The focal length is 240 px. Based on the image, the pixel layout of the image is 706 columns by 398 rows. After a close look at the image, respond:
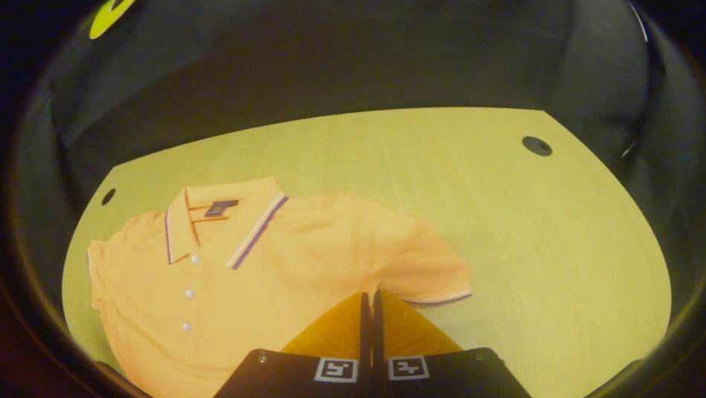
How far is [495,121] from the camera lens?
35.6cm

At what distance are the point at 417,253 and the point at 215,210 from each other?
0.232m

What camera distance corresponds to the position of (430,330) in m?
0.092

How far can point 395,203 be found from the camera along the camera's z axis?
244 millimetres

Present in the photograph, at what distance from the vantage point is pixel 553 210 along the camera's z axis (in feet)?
0.672

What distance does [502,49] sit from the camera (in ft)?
0.913

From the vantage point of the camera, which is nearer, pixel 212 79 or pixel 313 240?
pixel 313 240

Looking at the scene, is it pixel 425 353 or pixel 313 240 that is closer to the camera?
pixel 425 353

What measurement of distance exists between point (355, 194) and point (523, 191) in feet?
0.668

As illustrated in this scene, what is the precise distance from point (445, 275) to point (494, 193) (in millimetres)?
134

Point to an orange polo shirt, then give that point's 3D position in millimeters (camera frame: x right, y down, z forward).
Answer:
(279,271), at (-65, 72, 195)

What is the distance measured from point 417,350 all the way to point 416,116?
390 mm

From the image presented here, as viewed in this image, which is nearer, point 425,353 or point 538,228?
point 425,353

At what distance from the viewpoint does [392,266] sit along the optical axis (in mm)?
185

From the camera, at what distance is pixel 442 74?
13.32 inches

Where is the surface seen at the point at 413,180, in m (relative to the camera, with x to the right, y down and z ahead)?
(0.070, -0.025, 0.268)

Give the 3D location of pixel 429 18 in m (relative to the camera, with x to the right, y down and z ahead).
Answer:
(0.107, -0.309, 0.245)

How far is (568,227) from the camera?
18.4 cm
